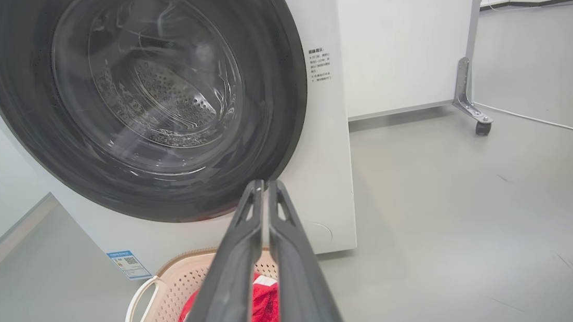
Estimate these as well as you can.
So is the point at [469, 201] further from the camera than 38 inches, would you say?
nope
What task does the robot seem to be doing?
Probably handling laundry at a washing machine.
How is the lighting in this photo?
The scene is brightly and fairly evenly lit.
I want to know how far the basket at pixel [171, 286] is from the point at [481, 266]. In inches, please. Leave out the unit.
25.2
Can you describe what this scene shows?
A white front-loading washing machine with a large dark-rimmed round door stands on a smooth grey floor. A pale pink basket with red fabric inside sits in front of it, partly hidden behind the gripper's grey fingers. To the right are a white panel and a grey foot with a dark caster.
